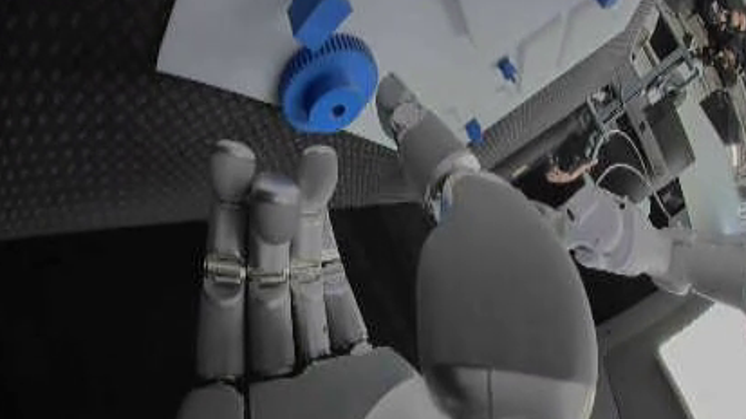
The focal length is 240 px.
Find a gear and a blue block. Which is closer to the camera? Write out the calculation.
Gear: at (326, 87), depth: about 12.2 cm
Blue block: at (317, 0), depth: about 7.3 cm
Compare the depths: 7.3 < 12.2
Closer to the camera: blue block
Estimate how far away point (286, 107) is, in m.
0.131
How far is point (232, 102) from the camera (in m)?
0.128
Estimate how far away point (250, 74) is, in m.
0.115
